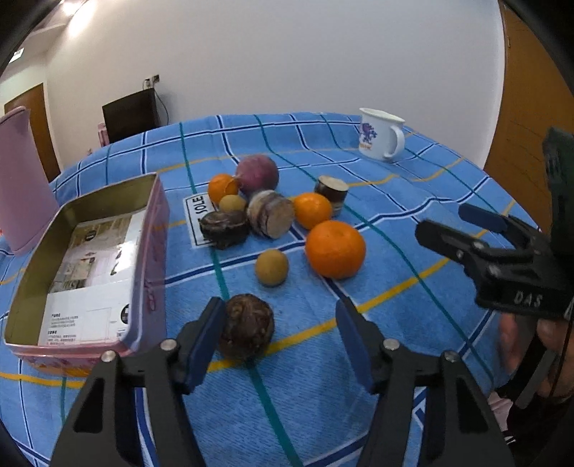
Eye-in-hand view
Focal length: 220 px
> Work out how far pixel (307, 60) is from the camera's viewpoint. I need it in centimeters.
~95.3 cm.
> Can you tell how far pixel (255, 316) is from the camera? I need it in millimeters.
~114 mm.
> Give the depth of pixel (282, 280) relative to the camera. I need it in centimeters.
~15.8 cm.
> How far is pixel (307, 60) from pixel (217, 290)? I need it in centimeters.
~139.7 cm.
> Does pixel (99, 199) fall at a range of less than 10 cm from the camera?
No.
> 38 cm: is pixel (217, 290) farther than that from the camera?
No.
